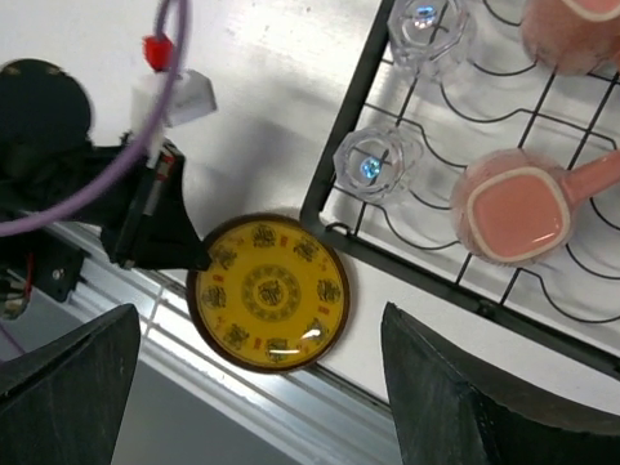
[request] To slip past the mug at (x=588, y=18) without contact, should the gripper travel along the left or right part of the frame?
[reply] left
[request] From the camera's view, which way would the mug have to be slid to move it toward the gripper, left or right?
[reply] left
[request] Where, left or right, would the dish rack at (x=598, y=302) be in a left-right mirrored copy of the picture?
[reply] left
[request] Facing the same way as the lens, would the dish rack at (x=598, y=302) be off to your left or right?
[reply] right
